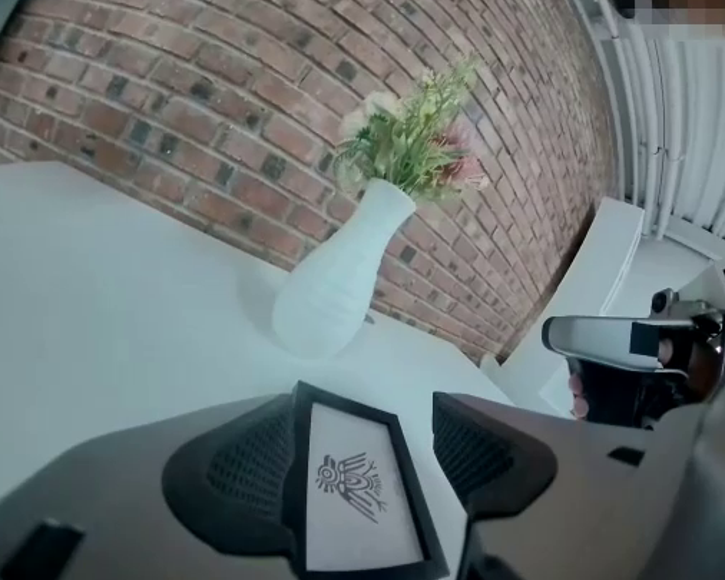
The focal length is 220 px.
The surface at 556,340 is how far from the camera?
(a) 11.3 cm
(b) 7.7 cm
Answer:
(a)
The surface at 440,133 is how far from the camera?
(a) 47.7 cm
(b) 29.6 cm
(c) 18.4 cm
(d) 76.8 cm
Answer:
(c)
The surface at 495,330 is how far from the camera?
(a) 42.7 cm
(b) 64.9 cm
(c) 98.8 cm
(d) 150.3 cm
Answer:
(c)
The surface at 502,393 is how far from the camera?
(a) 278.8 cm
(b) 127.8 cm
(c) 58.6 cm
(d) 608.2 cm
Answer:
(c)
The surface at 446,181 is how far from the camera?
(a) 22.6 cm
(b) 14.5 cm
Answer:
(a)
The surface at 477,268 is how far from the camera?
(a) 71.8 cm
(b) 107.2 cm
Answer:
(a)
